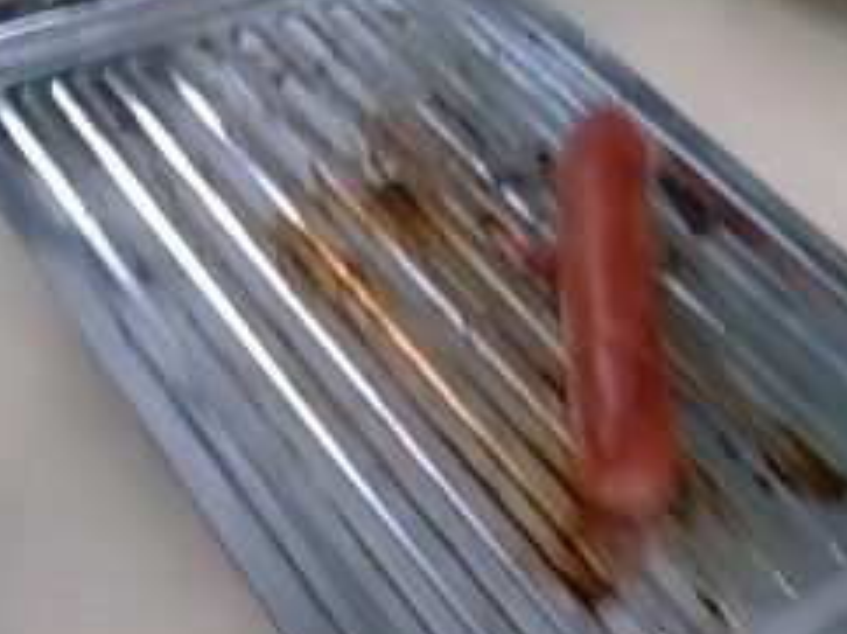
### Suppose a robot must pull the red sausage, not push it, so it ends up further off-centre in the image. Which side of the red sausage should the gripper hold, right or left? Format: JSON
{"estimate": "right"}

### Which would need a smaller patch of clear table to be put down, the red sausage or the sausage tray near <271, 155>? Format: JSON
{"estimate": "the red sausage"}

